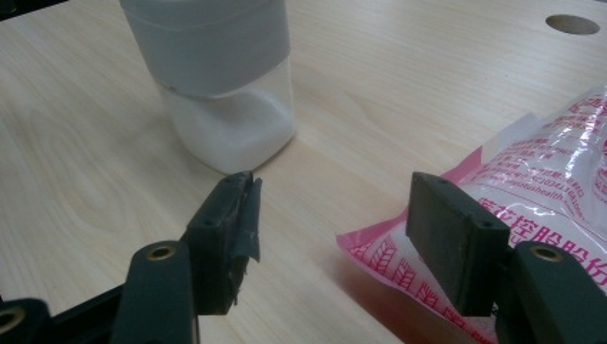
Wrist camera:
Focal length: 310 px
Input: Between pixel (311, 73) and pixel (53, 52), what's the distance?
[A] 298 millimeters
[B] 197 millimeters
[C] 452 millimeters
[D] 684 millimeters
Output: [A] 298 millimeters
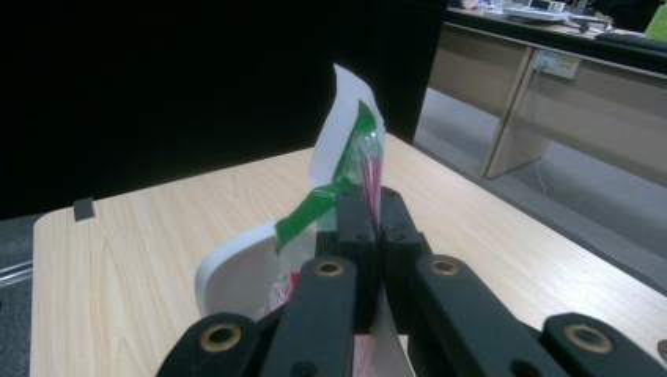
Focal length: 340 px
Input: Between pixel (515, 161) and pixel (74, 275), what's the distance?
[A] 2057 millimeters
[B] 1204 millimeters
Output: [A] 2057 millimeters
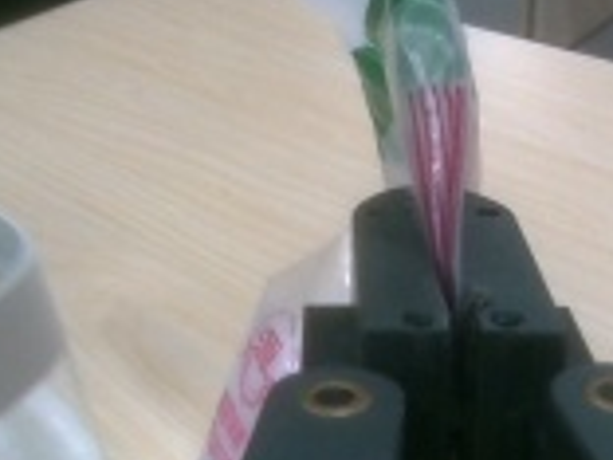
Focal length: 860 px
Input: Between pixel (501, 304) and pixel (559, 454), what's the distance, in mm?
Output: 19 millimeters
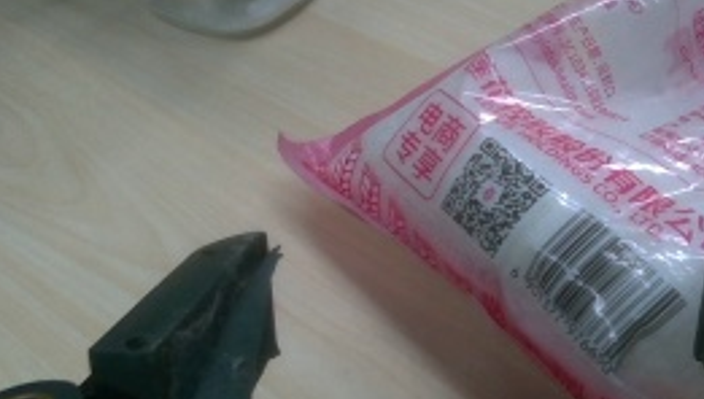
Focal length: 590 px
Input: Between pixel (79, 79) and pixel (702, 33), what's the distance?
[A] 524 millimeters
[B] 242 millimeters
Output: [B] 242 millimeters
